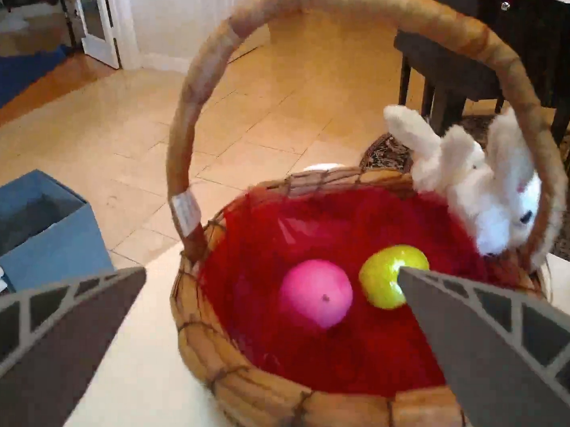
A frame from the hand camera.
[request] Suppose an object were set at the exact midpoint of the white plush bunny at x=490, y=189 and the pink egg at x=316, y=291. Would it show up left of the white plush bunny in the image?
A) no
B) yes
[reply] B
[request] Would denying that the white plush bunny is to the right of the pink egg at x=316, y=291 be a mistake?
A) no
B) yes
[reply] B
